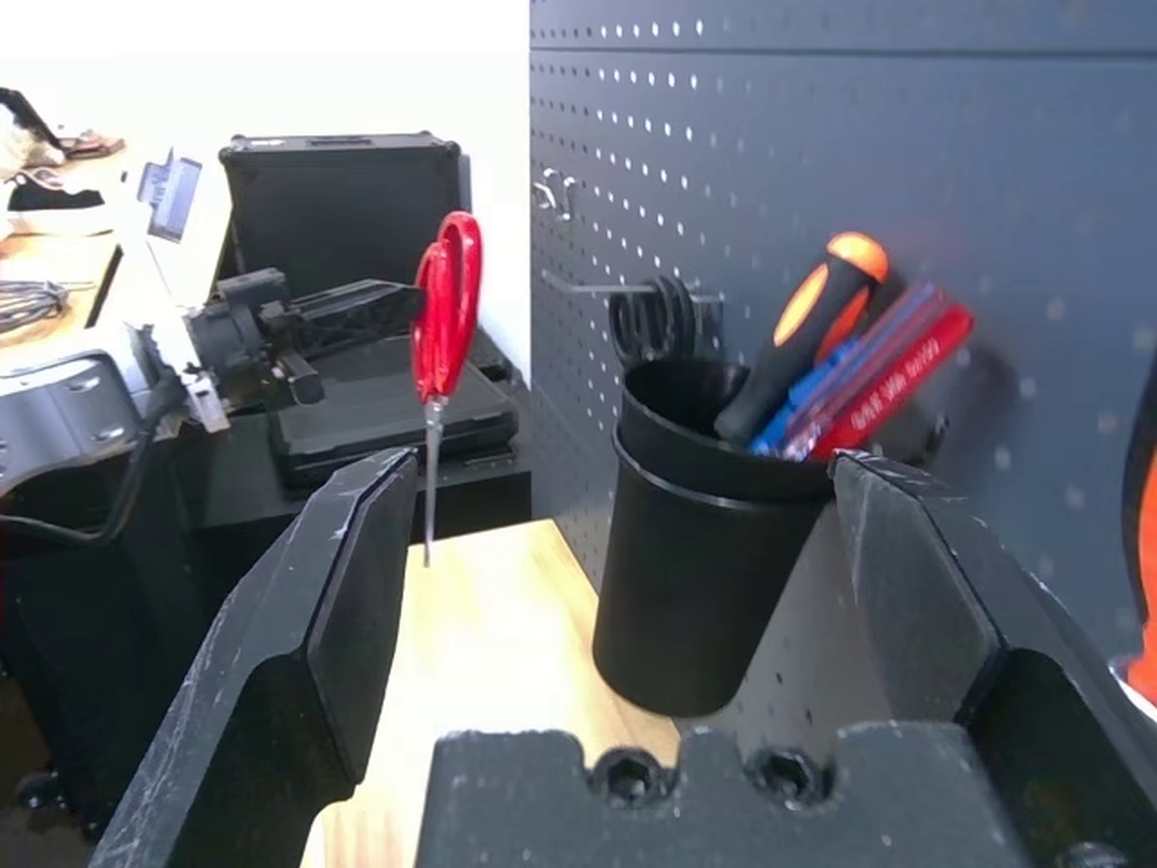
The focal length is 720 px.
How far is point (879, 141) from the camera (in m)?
0.255
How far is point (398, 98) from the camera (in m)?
1.537
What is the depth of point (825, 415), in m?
0.230
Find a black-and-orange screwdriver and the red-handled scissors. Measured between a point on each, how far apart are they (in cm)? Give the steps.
Black-and-orange screwdriver: pixel (821, 311), depth ≈ 24.8 cm
Red-handled scissors: pixel (440, 339), depth ≈ 32.8 cm
Gap in the image plane ≈ 14.7 cm
Depth gap = 32.8 - 24.8 = 8.0 cm
Straight-line distance = sqrt(gap in the image plane^2 + depth gap^2) = sqrt(14.7^2 + 8.0^2) = 16.7 cm
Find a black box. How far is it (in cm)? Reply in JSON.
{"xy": [331, 208], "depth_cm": 137.9}
